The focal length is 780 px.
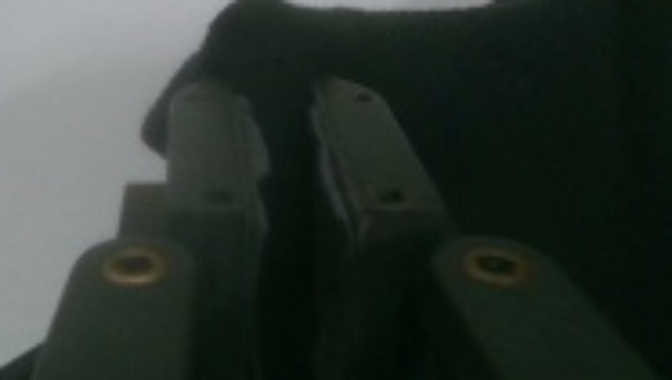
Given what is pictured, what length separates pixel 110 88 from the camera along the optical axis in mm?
161

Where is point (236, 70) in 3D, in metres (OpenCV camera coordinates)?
(-0.016, -0.019, 0.126)

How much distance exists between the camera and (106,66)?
16.3 centimetres

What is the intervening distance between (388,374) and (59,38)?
113 millimetres

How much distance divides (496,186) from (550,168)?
1.7cm

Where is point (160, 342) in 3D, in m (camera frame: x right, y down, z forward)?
(-0.014, 0.012, 0.063)

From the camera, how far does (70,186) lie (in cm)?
14.7

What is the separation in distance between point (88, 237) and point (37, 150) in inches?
0.83

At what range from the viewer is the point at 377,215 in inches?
3.20

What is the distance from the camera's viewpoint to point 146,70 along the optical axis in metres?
0.166

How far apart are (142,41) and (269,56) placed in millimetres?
53

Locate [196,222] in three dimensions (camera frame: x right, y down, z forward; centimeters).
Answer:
(-1.4, 0.3, 7.9)

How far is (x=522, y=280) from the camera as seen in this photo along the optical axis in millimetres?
75

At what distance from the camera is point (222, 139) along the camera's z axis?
94 millimetres

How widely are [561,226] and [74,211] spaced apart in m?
0.095

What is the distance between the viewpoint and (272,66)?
0.128 metres

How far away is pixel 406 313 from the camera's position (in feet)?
0.275
